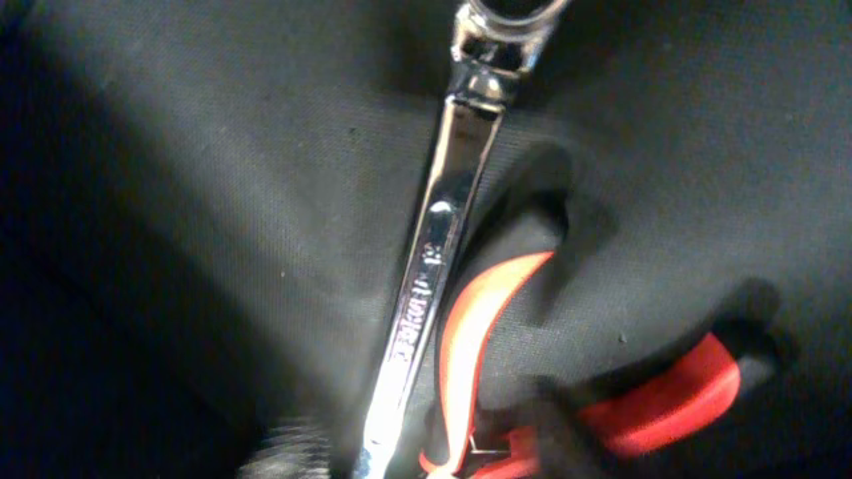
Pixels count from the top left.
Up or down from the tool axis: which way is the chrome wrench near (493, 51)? The gripper should go up.
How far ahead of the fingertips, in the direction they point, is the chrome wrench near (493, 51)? Approximately 1.3 cm.
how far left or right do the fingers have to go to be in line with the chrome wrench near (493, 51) About 1.3 cm to the right.
